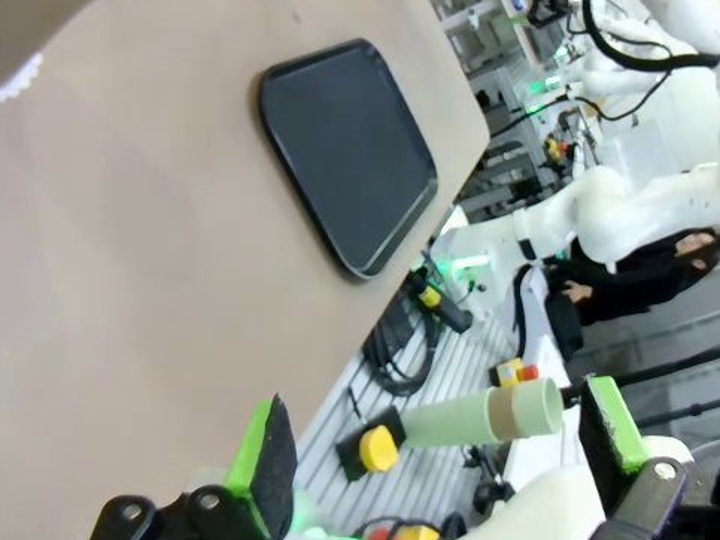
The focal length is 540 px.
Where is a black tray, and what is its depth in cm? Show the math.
Pixel: (345, 136)
Opposite edges: (306, 57), (399, 244)
Size in the image = √((399 - 306)² + (244 - 57)²) = 209 px
Physical size ≈ 26.1 cm
Distance = focal length · physical size / size in the image = 540 · 26.1 / 209 = 67.4 cm
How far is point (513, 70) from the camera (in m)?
2.616
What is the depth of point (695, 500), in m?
0.082
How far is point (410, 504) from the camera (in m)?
0.774
